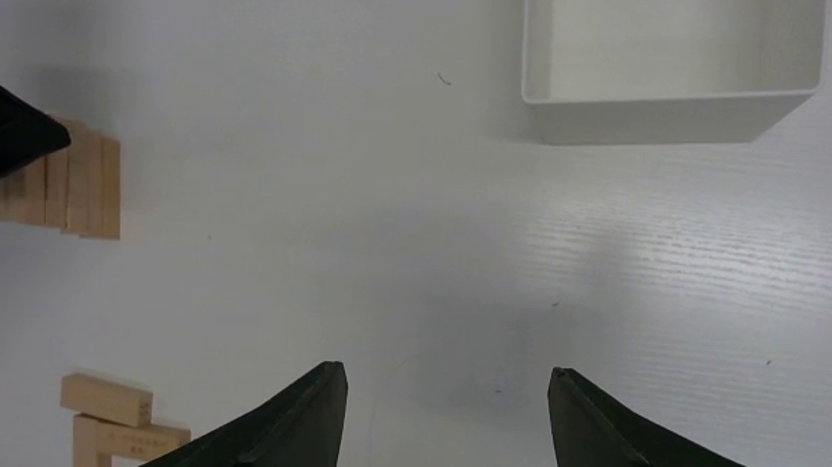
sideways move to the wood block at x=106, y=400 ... left by 262 mm
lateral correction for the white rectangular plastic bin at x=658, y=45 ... right
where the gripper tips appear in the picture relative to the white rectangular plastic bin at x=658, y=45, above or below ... below
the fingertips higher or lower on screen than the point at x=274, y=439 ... higher
